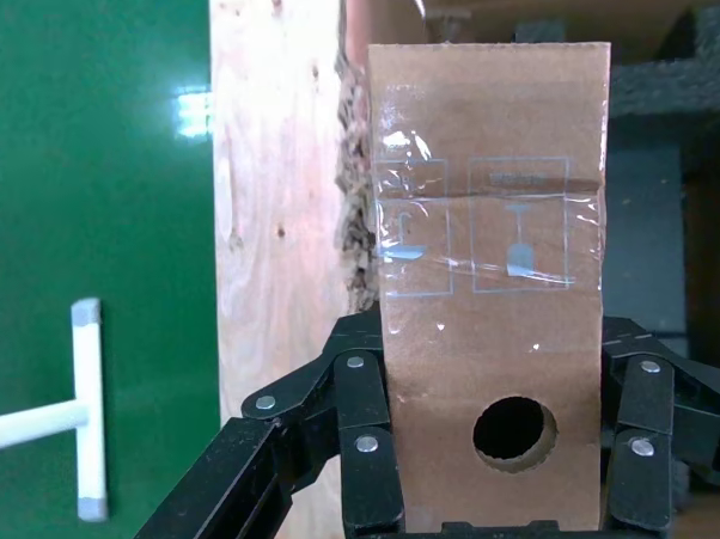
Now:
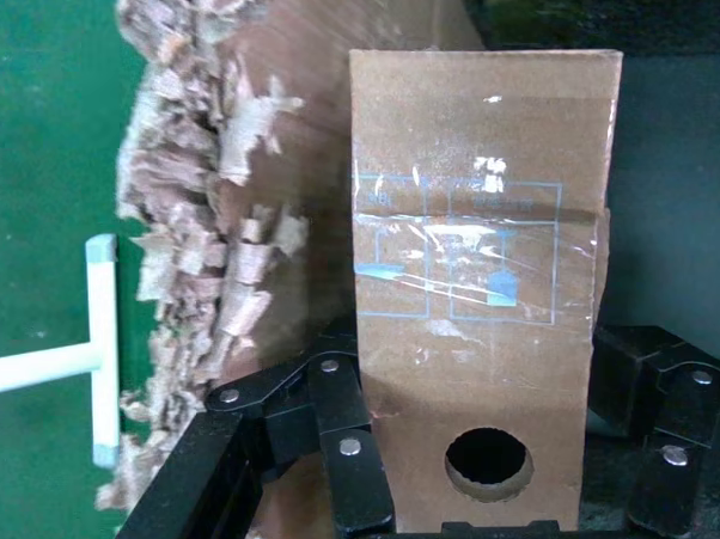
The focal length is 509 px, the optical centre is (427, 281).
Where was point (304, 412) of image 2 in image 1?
on the gripper
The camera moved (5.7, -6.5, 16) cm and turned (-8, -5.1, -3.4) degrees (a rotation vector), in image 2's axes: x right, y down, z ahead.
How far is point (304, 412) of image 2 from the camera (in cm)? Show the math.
In image 1: it moves with the camera, so can't triangulate
Depth ≈ 11.3 cm
